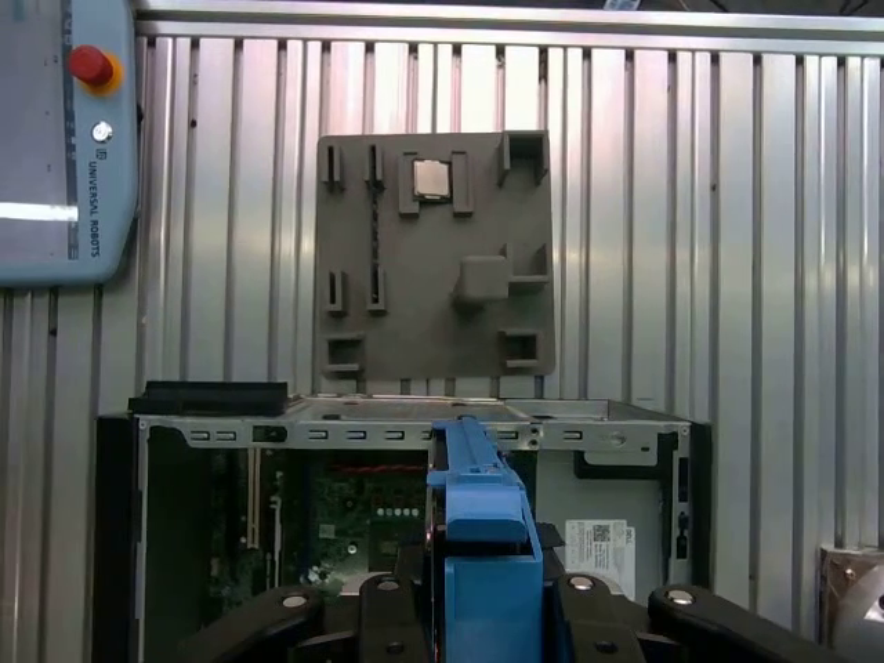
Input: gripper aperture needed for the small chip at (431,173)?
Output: 3.2 cm.
